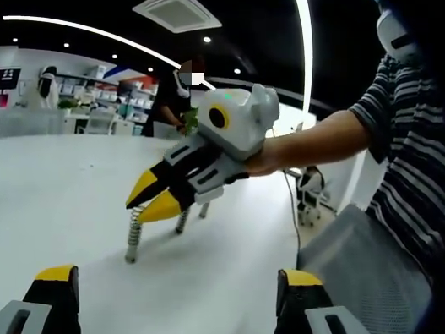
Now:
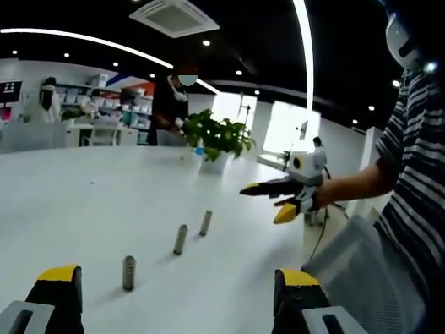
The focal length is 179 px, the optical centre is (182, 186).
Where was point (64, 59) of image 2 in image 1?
[64, 49]
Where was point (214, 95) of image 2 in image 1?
[210, 91]
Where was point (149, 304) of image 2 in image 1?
[152, 278]
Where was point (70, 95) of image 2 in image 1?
[67, 86]
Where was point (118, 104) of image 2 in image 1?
[115, 96]
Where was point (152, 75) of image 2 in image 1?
[150, 69]
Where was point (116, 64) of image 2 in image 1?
[115, 56]
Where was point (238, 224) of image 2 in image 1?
[234, 211]
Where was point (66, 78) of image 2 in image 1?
[64, 68]
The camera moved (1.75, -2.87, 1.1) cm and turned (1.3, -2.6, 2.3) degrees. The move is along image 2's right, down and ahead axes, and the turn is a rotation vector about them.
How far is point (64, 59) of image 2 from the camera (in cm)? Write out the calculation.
Same point in image 1: (64, 49)
Lens distortion: too large to triangulate
Depth by eye ≈ 308.7 cm
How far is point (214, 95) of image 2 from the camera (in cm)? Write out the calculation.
Same point in image 1: (210, 91)
Lens distortion: too large to triangulate
Depth by eye ≈ 519.1 cm
